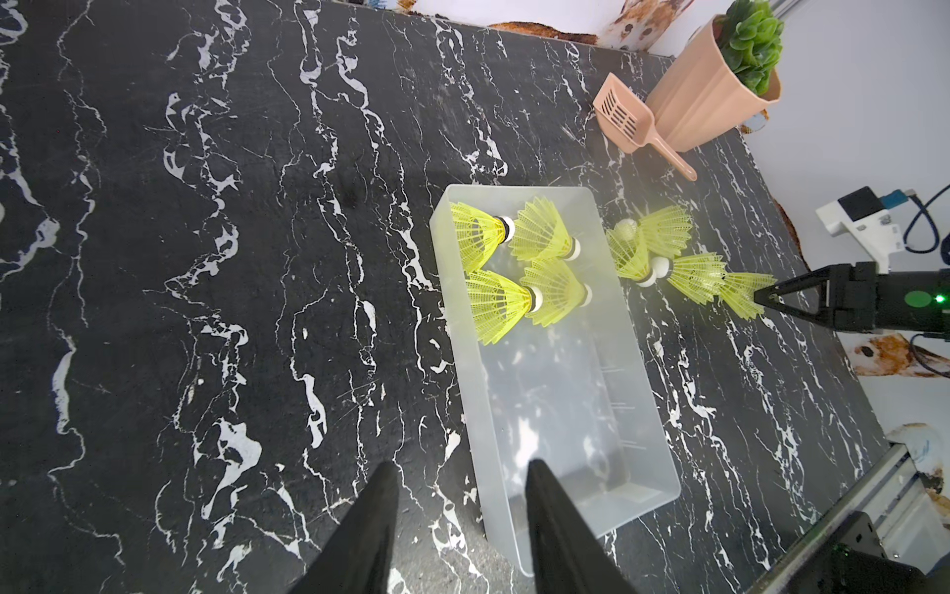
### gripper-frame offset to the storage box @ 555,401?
Right by 9.2 centimeters / down by 15.7 centimeters / forward by 18.9 centimeters

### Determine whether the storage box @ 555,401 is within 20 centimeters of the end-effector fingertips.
No

